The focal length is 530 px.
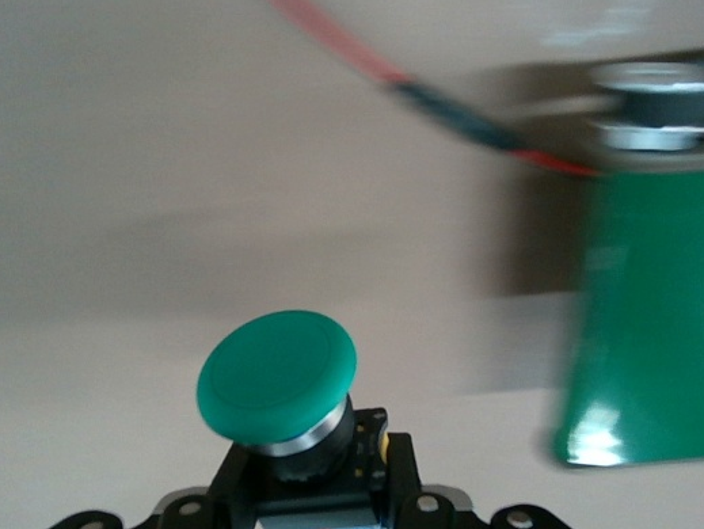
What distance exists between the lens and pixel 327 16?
0.196 metres

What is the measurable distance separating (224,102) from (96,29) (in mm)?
52

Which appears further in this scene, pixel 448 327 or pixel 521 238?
pixel 448 327

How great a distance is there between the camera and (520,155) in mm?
230

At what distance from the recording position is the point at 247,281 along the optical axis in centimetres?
26.0

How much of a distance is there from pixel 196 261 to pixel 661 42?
22.1 cm

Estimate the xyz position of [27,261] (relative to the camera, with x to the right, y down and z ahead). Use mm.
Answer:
(-153, -2, 248)

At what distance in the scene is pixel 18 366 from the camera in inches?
11.16

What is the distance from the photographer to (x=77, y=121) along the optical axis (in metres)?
0.213

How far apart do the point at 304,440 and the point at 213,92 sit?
5.78 inches

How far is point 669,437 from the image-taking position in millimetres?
233

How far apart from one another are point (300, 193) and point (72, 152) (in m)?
0.097

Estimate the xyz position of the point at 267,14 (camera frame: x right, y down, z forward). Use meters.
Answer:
(-0.031, -0.093, 0.195)

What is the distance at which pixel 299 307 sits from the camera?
0.271 meters

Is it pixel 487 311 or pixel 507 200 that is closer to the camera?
pixel 507 200

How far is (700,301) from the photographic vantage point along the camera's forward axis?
195 millimetres

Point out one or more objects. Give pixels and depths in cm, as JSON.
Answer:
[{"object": "gripped button", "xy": [278, 380], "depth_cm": 12.3}]
